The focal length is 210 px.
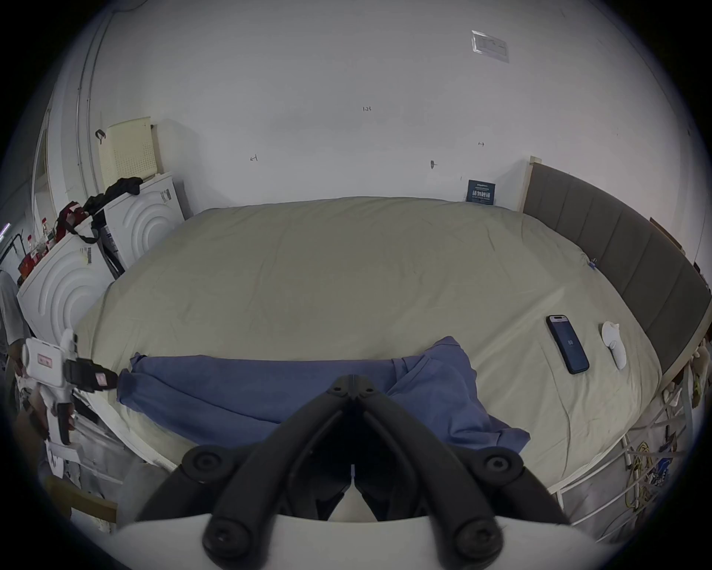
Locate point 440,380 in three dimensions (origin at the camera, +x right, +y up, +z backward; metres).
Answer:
(0.098, -0.111, -0.217)

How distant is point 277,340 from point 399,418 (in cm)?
32.5

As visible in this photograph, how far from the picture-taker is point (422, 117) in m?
0.80

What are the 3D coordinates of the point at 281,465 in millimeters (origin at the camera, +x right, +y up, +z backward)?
(-20, -49, -42)

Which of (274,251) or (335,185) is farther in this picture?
(335,185)

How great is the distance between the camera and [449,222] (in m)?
0.73

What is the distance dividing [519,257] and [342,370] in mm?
614

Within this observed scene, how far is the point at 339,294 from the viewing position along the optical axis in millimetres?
434

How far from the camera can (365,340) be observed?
34.4 cm

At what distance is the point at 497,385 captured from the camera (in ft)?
0.85

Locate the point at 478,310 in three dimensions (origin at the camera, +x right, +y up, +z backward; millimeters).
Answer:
(249, -50, -382)

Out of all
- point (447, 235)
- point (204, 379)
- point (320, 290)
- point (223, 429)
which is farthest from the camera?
point (447, 235)

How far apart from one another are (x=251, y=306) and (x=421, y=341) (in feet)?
1.12

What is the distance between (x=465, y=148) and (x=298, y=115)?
0.89 meters

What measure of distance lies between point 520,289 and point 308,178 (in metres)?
1.09

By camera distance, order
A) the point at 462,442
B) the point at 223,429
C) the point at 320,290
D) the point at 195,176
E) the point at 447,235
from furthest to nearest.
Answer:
the point at 195,176 > the point at 447,235 > the point at 320,290 > the point at 223,429 > the point at 462,442

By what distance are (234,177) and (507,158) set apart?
1.60 metres

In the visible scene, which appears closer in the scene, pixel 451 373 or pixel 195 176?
pixel 451 373

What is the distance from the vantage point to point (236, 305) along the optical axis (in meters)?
0.41

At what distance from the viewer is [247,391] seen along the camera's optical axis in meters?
0.25

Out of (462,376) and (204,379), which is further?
(204,379)

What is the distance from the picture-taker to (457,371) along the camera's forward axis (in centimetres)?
22.8

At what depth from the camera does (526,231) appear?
0.67 meters
